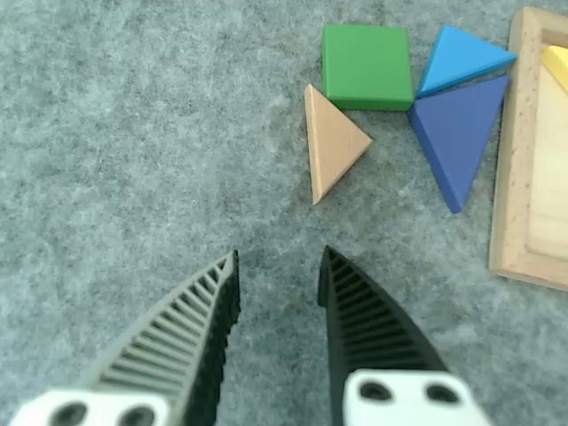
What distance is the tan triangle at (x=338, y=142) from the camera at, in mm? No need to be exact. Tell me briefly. 153 mm, roughly.
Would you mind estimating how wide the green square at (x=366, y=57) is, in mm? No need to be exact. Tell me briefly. Best guess: 35 mm.
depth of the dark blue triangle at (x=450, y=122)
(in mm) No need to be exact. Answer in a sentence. It's 162 mm away.
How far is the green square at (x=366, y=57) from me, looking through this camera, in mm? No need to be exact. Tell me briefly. 162 mm from the camera.
